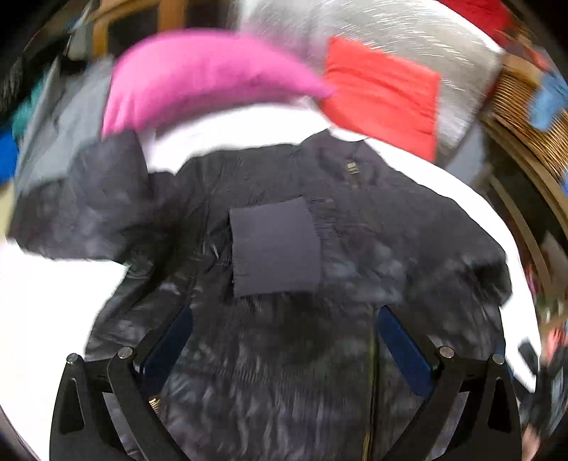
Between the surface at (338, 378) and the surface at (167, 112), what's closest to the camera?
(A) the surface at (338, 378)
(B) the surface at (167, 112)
A
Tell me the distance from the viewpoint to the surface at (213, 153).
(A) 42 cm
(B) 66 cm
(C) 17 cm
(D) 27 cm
D
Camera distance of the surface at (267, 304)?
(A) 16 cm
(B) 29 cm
A
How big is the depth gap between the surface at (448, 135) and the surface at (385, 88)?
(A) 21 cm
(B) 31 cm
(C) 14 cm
C
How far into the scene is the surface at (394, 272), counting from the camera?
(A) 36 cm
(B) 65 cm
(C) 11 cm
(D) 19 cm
D
